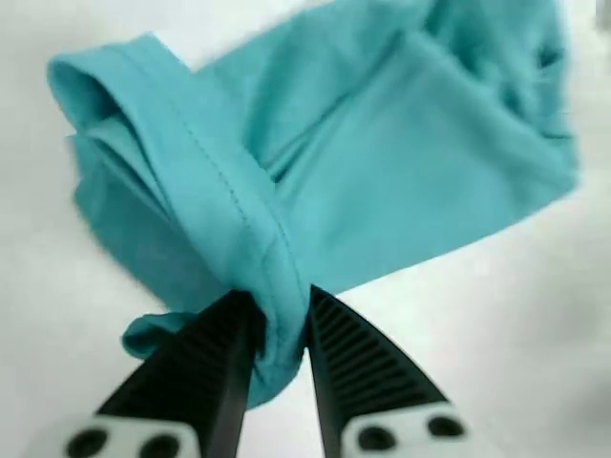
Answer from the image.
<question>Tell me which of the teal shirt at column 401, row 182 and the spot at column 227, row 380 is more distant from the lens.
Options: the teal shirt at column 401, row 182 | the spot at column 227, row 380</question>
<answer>the teal shirt at column 401, row 182</answer>
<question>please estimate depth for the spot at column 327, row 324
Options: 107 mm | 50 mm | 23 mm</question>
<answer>107 mm</answer>
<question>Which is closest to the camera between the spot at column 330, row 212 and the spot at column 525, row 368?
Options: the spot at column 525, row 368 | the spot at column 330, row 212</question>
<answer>the spot at column 330, row 212</answer>
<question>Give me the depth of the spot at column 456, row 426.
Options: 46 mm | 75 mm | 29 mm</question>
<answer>75 mm</answer>
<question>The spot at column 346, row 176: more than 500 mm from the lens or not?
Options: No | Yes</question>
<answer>No</answer>
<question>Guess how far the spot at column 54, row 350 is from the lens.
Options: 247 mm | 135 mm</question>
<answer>247 mm</answer>
